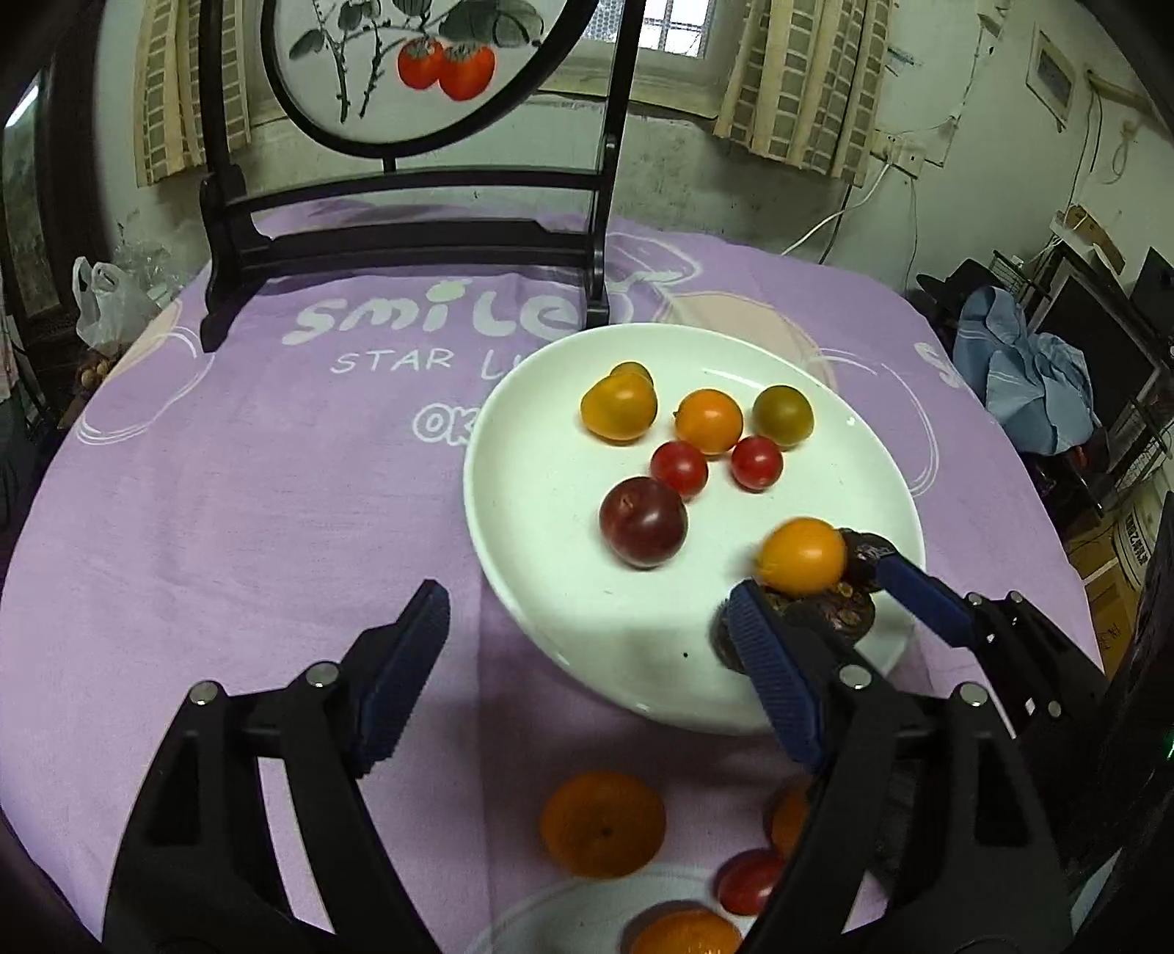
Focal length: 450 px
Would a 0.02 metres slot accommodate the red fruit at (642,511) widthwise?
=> No.
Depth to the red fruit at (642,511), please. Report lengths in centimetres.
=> 18.4 centimetres.
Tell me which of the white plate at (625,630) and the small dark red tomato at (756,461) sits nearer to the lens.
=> The white plate.
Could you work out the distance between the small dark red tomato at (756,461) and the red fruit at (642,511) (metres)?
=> 0.086 metres.
